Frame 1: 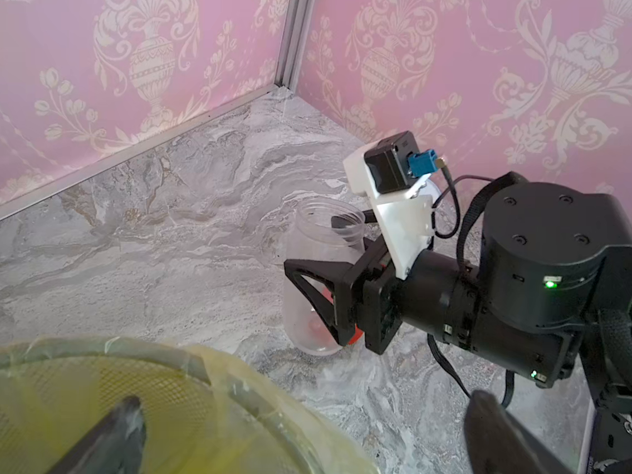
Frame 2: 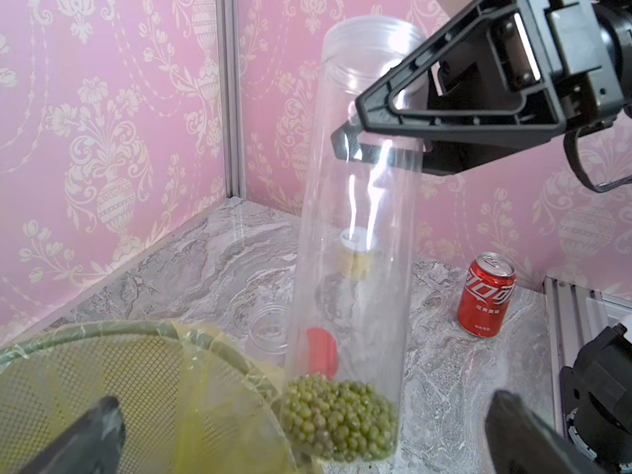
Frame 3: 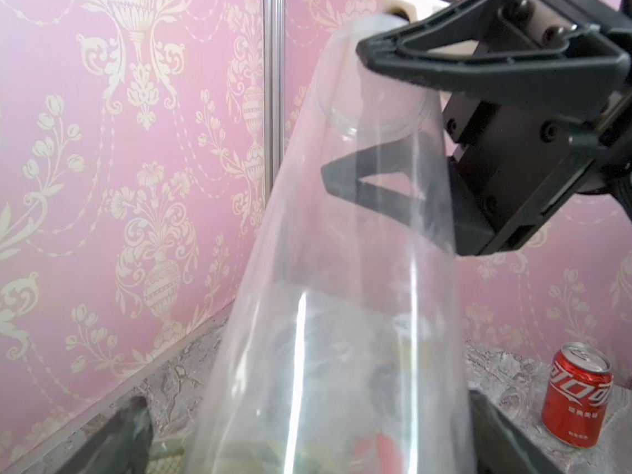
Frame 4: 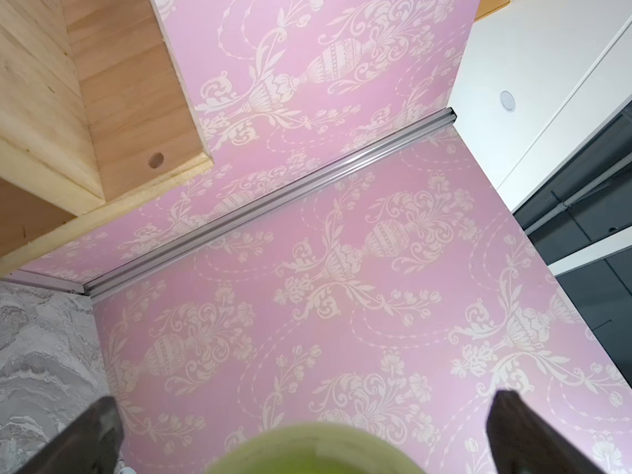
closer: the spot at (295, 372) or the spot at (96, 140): The spot at (96, 140).
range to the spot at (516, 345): 789 mm.
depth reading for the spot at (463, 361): 793 mm.
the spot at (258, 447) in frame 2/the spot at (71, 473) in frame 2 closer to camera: The spot at (71, 473) in frame 2.
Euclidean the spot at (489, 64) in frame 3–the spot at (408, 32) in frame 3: 32 mm.
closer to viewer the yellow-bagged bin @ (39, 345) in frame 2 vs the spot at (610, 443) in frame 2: The yellow-bagged bin @ (39, 345) in frame 2.
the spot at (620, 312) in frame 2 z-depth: 678 mm.
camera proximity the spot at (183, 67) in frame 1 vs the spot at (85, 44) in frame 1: The spot at (85, 44) in frame 1.
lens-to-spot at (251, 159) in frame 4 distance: 733 mm.
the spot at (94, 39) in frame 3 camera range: 482 mm.
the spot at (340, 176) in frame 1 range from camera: 670 mm.
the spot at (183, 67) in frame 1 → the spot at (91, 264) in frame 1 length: 328 mm.
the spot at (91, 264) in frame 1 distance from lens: 467 mm.
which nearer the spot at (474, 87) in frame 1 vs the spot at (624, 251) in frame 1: The spot at (624, 251) in frame 1.
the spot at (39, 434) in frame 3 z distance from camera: 536 mm.
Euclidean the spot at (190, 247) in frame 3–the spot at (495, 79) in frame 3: 675 mm.
